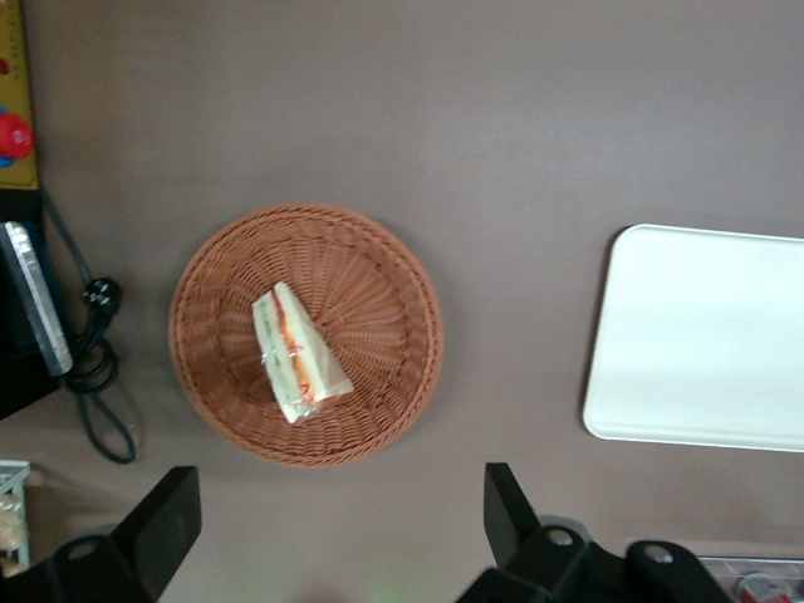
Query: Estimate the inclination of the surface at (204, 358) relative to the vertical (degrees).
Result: 31°
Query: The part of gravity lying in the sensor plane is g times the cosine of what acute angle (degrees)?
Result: 78°
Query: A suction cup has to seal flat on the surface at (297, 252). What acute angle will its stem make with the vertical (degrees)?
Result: 4°
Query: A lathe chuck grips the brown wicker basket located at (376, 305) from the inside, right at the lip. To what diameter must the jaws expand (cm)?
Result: 27.2 cm
